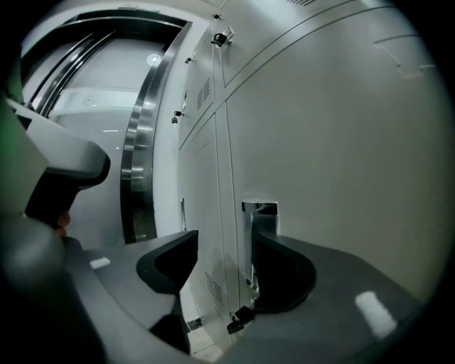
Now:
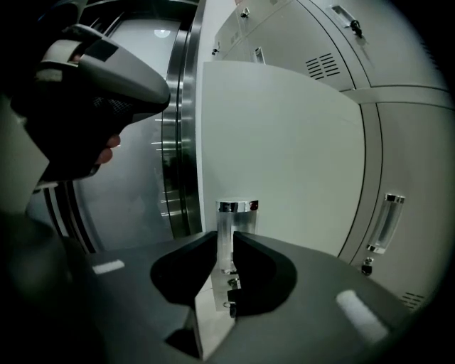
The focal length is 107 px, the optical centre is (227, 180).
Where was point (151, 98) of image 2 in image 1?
on the gripper
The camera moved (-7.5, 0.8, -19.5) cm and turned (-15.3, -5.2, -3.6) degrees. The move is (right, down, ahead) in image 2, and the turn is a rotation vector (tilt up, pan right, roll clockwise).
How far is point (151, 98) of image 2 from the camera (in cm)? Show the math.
Same point in image 1: it moves with the camera, so can't triangulate
Depth ≈ 5.9 cm
